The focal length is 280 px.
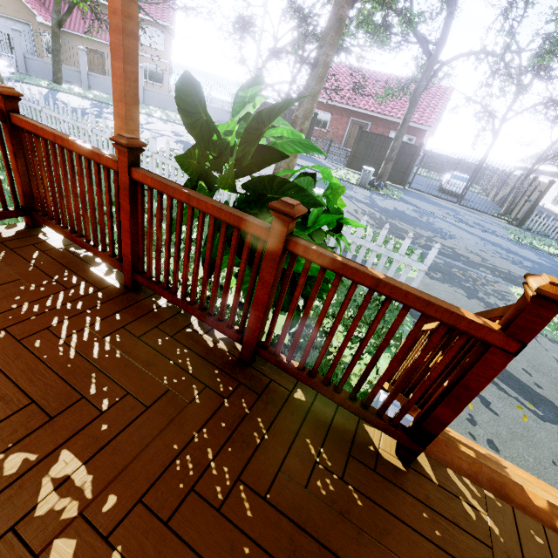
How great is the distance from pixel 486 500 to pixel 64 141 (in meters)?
3.32

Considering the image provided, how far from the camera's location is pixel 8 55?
56.7 ft

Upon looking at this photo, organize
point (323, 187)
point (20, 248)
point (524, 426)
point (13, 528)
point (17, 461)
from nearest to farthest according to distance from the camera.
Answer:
point (13, 528) → point (17, 461) → point (20, 248) → point (524, 426) → point (323, 187)

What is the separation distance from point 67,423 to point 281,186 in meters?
1.61

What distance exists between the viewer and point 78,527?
40.3 inches

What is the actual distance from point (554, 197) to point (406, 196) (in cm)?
1074

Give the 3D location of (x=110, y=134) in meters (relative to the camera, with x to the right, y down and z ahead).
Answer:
(-3.94, -3.37, 6.52)

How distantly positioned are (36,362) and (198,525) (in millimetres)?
1187

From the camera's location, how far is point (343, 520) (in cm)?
124

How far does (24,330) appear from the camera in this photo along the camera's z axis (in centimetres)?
165

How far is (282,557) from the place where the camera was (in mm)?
1090

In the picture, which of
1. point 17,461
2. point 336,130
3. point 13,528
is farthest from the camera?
point 336,130

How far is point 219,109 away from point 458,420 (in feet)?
89.7

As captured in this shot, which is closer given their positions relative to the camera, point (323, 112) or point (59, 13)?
point (59, 13)

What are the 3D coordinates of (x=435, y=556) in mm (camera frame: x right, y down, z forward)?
(680, 1207, 1213)

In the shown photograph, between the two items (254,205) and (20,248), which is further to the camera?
(20,248)

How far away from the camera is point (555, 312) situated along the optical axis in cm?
99

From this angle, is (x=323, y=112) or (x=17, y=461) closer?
(x=17, y=461)

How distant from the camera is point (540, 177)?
70.8 feet

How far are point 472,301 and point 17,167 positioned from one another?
721 cm

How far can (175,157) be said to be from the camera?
211 centimetres

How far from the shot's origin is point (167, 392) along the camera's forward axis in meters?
1.54

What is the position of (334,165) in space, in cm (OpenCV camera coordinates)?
(377, -775, 1900)
